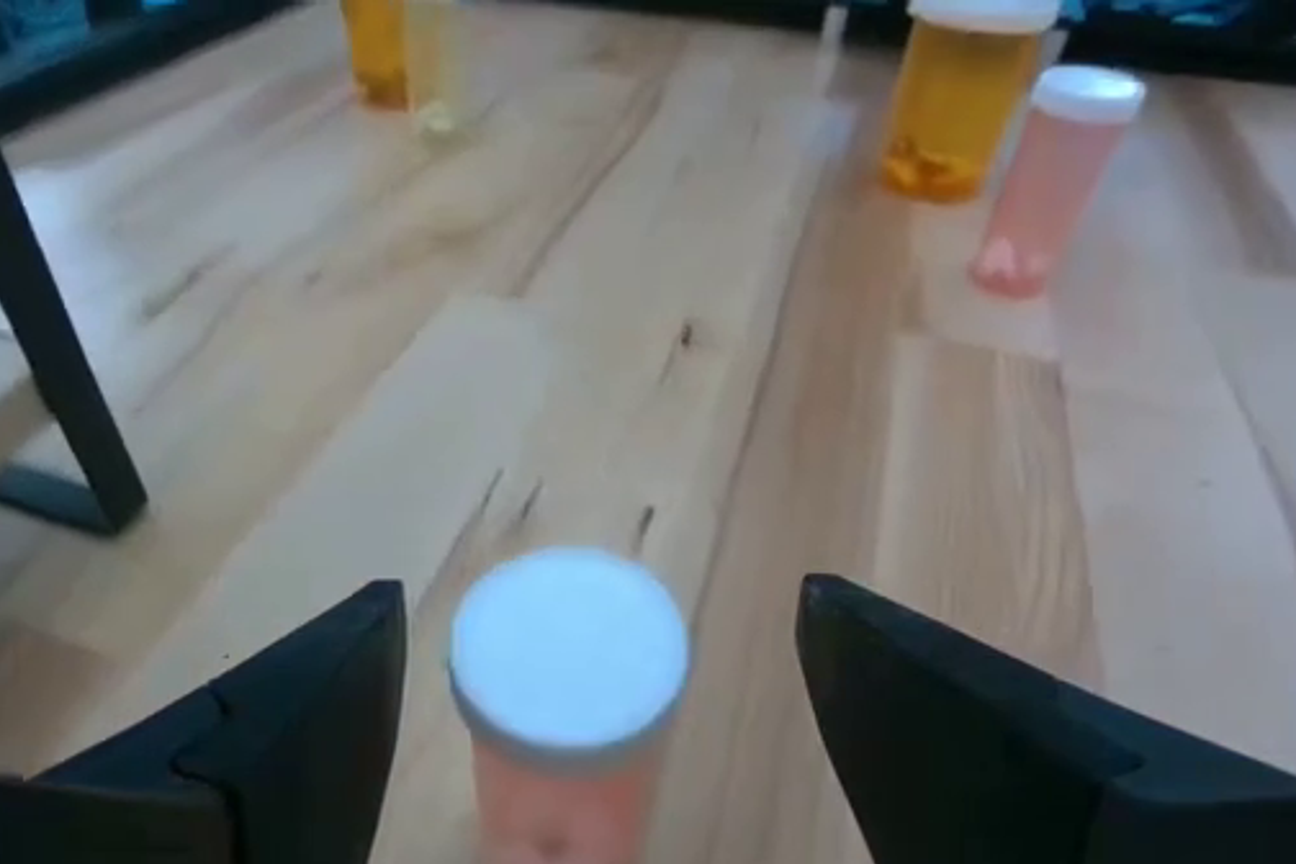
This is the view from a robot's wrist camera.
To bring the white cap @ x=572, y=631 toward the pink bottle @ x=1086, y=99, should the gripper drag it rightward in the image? Yes.
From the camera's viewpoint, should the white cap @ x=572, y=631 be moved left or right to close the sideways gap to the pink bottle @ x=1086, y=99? Right.
